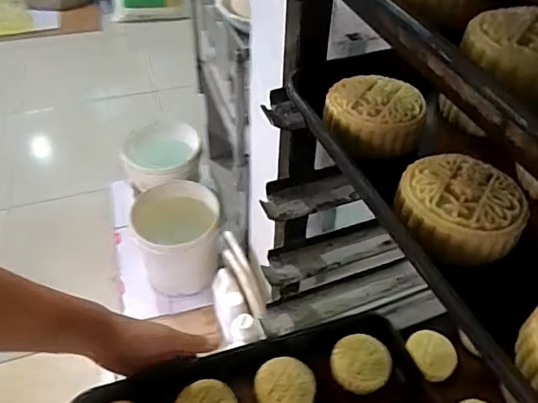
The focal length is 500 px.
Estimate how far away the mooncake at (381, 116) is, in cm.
34.7
